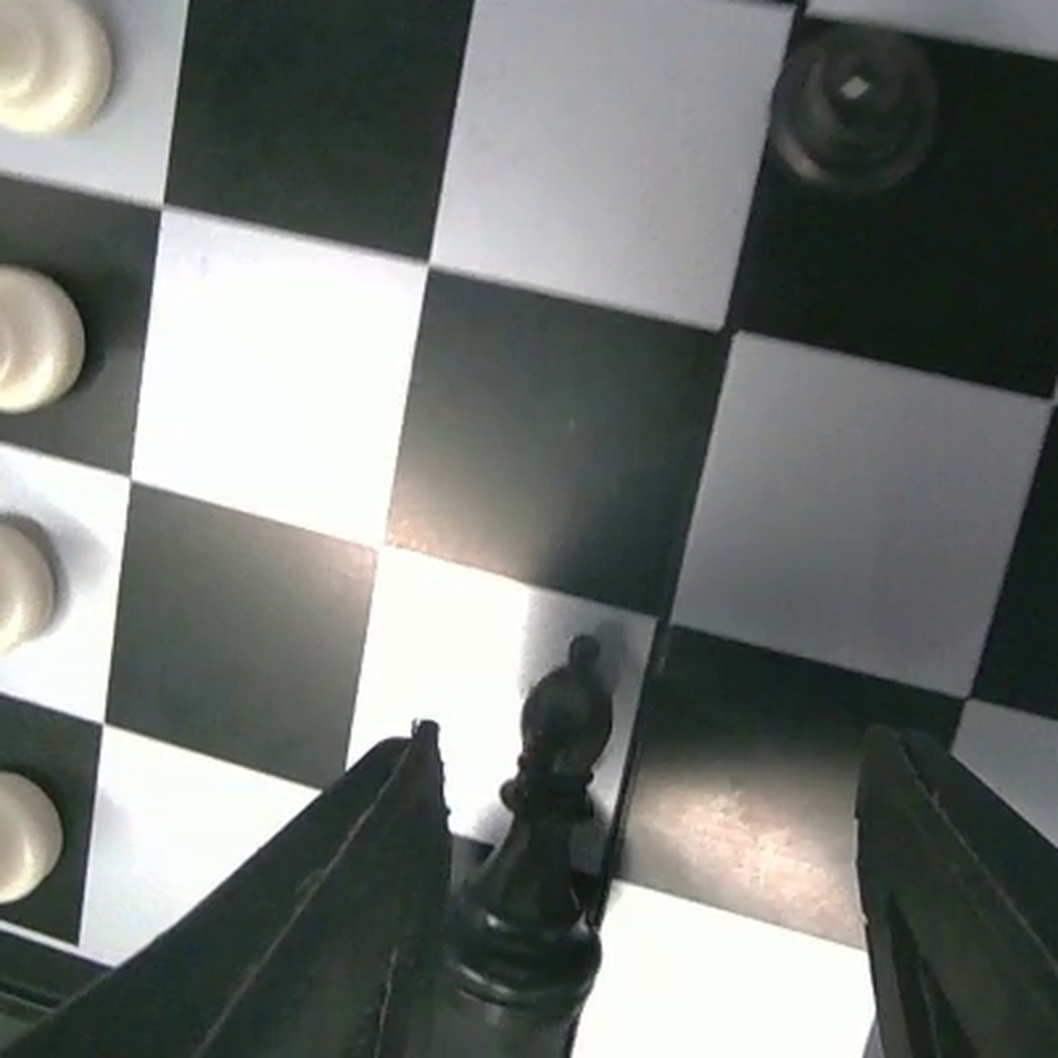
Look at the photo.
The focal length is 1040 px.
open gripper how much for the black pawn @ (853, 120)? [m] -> 0.015 m
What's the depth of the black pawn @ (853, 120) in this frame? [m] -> 0.083 m
